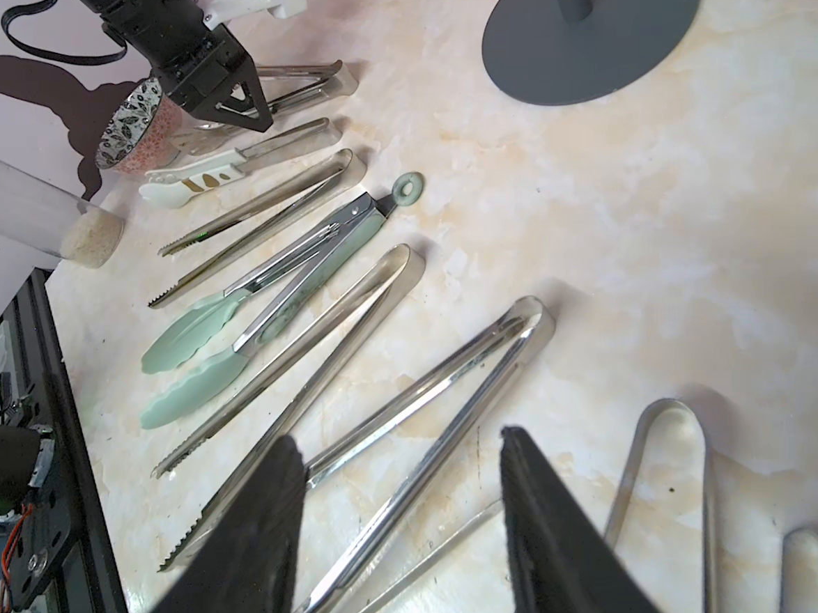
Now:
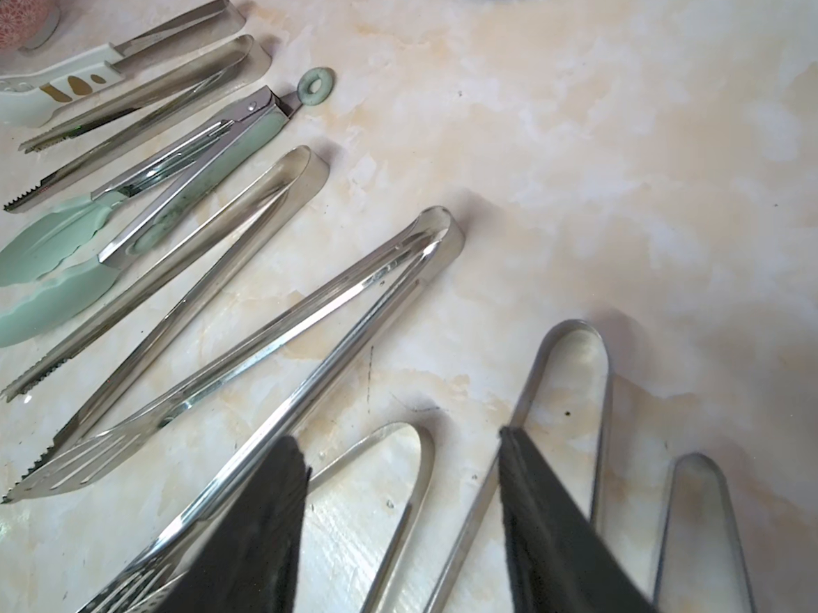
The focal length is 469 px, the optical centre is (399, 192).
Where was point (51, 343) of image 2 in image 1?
[193, 424]
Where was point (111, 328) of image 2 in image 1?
[243, 410]
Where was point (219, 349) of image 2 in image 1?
[339, 428]
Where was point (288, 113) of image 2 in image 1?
[385, 214]
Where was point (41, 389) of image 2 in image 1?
[184, 466]
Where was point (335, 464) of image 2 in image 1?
[453, 538]
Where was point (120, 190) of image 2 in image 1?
[248, 287]
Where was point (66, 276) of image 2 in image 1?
[208, 364]
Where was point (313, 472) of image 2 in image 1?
[433, 545]
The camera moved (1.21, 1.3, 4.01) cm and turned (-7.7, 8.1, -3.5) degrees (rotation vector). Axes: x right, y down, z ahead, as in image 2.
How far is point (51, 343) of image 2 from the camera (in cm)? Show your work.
In image 1: (193, 424)
Lens distortion: small, but non-square pixels can throw off triangulation
Depth by eye ≈ 30.1 cm
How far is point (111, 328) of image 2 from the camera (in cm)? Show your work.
In image 1: (243, 410)
Lens distortion: small, but non-square pixels can throw off triangulation
Depth by eye ≈ 28.4 cm
